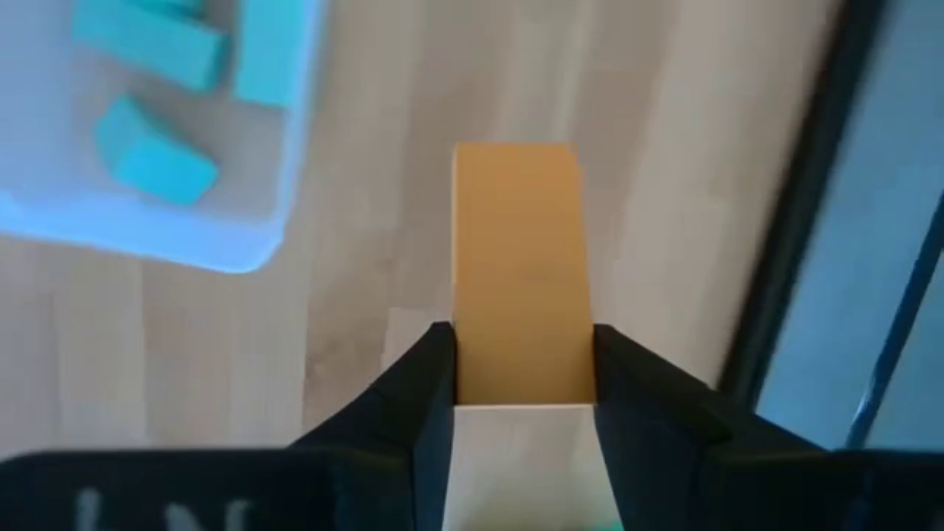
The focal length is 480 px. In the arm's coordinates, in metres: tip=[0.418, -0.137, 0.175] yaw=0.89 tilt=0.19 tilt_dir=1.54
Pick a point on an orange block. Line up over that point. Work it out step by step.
Orange block: at (515, 266)
Going straight down, the gripper lands at: (516, 346)
Error right in the picture ≈ -0.002 m
Error up in the picture ≈ 0.019 m
Picture right, in the arm's axes = (cos(yaw), sin(yaw)) = (cos(0.89), sin(0.89)) = (0.629, 0.777)
Picture up, in the arm's axes = (-sin(yaw), cos(yaw)) = (-0.777, 0.629)
Move = error right × picture right + error up × picture up = -0.002 × (0.629, 0.777) + 0.019 × (-0.777, 0.629) = (-0.016, 0.010) m
New position = tip + move = (0.418, -0.137) + (-0.016, 0.010) = (0.402, -0.127) m
Distance to move = √((-0.016)² + 0.010²) = 0.019 m
Already lined up (within 0.02 m)? 0.019 < 0.02, so yes
